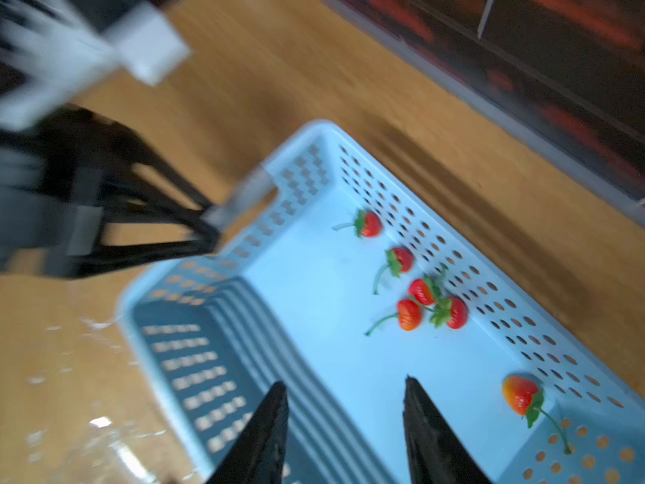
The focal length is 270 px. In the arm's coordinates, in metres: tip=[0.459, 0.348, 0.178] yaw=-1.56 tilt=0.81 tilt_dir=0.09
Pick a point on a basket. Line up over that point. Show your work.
Basket: at (246, 318)
Where the gripper would land: (350, 365)
Error right in the picture ≈ -0.104 m
Error up in the picture ≈ 0.038 m
Picture right, in the arm's axes = (cos(yaw), sin(yaw)) = (cos(-1.56), sin(-1.56)) = (0.011, -1.000)
Picture up, in the arm's axes = (-sin(yaw), cos(yaw)) = (1.000, 0.011)
Move = error right × picture right + error up × picture up = -0.104 × (0.011, -1.000) + 0.038 × (1.000, 0.011) = (0.037, 0.104) m
New position = tip + move = (0.459, 0.348) + (0.037, 0.104) = (0.496, 0.452) m
Distance to move = √(0.037² + 0.104²) = 0.110 m
Lined up already (within 0.02 m)? 0.110 ≥ 0.02, so no
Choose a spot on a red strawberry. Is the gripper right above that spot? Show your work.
Red strawberry: at (367, 224)
Where the gripper would land: (350, 365)
Error right in the picture ≈ 0.018 m
Error up in the picture ≈ 0.120 m
Picture right, in the arm's axes = (cos(yaw), sin(yaw)) = (cos(-1.56), sin(-1.56)) = (0.011, -1.000)
Picture up, in the arm's axes = (-sin(yaw), cos(yaw)) = (1.000, 0.011)
Move = error right × picture right + error up × picture up = 0.018 × (0.011, -1.000) + 0.120 × (1.000, 0.011) = (0.120, -0.017) m
New position = tip + move = (0.459, 0.348) + (0.120, -0.017) = (0.579, 0.331) m
Distance to move = √(0.120² + (-0.017)²) = 0.121 m
Lined up (within 0.02 m)? 0.121 ≥ 0.02, so no
